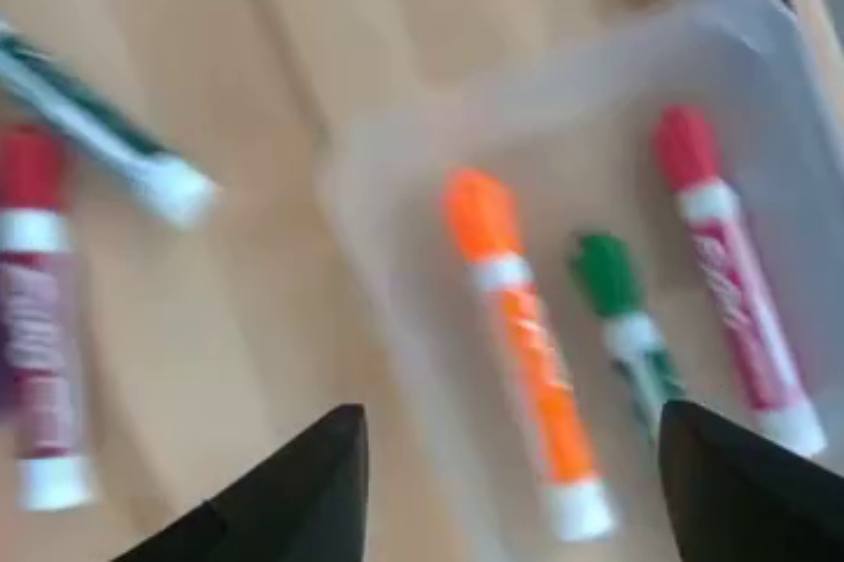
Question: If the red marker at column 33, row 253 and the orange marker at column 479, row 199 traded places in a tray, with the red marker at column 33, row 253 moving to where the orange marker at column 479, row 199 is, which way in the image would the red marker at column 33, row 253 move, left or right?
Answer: right

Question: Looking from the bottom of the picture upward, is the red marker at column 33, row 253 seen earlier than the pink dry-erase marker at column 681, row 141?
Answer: yes

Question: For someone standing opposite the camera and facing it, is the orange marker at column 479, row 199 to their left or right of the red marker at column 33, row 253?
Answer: left

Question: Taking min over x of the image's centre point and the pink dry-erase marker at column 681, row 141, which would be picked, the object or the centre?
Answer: the centre

